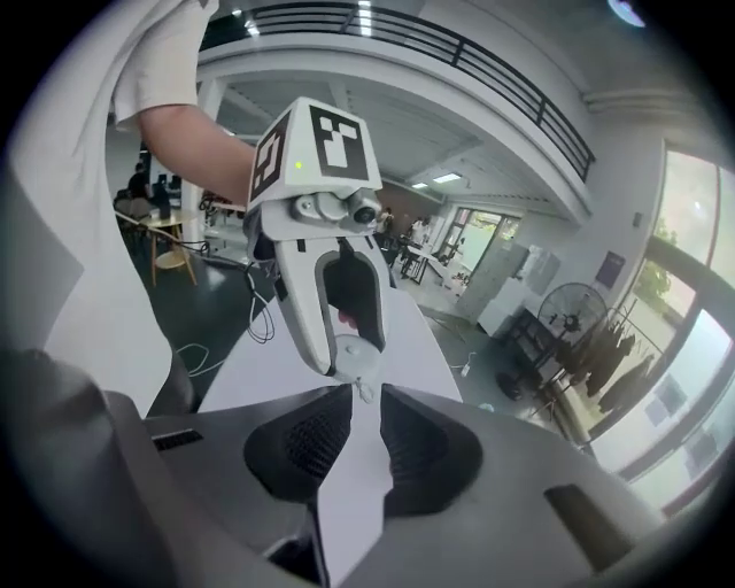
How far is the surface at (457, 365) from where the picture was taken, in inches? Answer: 69.0 in.
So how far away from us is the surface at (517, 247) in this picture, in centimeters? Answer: 245.3 cm.
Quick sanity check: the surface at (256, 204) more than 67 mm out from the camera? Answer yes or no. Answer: Yes.
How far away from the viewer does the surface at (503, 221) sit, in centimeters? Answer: 355.8 cm.
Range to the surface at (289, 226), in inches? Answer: 4.0 in.
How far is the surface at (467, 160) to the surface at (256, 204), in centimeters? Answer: 393.6 cm.
